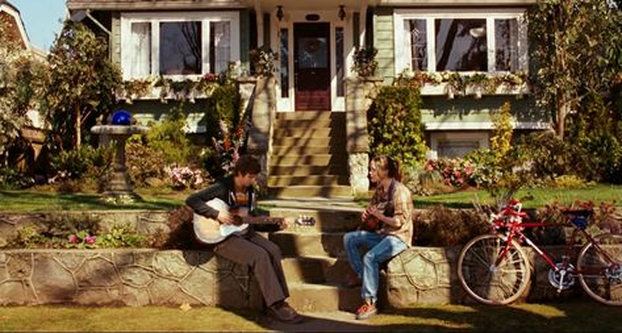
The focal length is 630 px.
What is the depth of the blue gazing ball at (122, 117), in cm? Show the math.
Edge pixels: (110, 117), (132, 117)
True span ≈ 31.5 cm
Apparent span = 132 - 110 = 22 px
Distance = focal length × true span / apparent span = 630 × 31.5 / 22 = 902.0 cm
